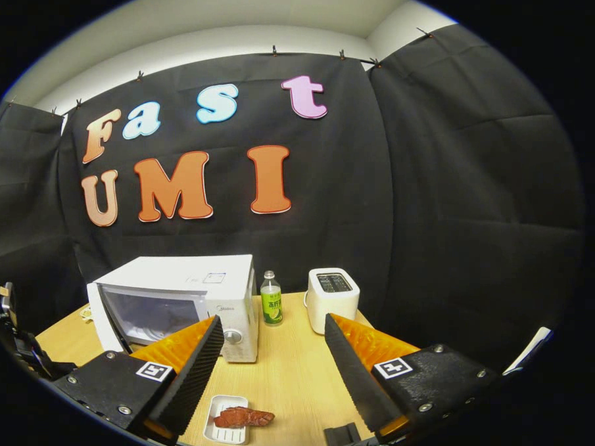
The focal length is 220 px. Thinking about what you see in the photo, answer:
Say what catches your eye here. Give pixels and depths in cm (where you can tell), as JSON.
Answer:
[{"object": "meat", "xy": [243, 417]}, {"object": "bench", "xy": [296, 377], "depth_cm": 34.2}, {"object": "toaster", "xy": [332, 298], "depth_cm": 52.8}, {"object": "open microwave", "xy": [177, 299], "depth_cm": 37.3}]

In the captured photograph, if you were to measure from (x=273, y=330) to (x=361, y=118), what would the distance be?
1064mm

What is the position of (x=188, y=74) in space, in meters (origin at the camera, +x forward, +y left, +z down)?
(0.681, 0.514, -0.862)

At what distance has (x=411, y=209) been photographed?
87.1 centimetres

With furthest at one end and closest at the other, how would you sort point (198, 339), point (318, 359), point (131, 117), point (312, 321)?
1. point (131, 117)
2. point (312, 321)
3. point (318, 359)
4. point (198, 339)

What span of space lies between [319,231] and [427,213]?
1.643 ft

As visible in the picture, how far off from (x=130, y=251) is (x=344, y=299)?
98.5 centimetres

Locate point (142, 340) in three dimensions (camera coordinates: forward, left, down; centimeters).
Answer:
(37.9, 43.0, 39.0)

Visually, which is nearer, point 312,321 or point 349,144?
point 312,321

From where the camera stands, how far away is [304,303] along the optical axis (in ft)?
2.401

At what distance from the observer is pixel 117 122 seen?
0.644 m

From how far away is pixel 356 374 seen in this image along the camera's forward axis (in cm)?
7.6

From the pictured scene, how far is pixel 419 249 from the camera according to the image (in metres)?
0.823

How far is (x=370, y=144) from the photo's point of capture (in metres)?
0.888

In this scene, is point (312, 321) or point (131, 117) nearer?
point (312, 321)

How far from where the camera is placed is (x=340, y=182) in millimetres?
897

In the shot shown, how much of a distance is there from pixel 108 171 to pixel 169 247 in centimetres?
56.0

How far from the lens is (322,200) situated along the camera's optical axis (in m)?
0.894
